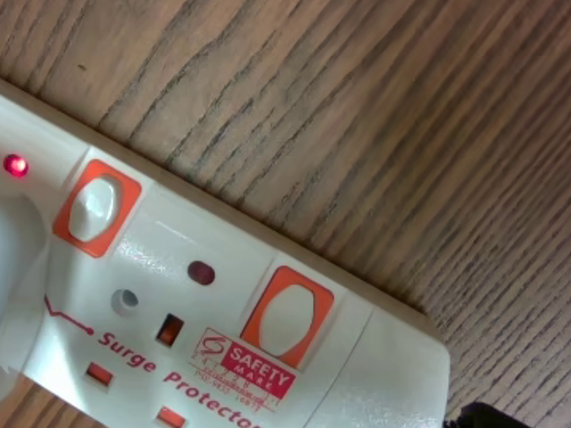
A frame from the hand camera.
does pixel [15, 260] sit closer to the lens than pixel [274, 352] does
yes
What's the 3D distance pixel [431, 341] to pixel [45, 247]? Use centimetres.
9.4 cm
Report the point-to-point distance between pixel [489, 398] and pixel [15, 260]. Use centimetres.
12.8 cm
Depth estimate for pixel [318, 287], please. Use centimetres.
12.6 cm
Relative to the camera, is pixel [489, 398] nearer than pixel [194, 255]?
no
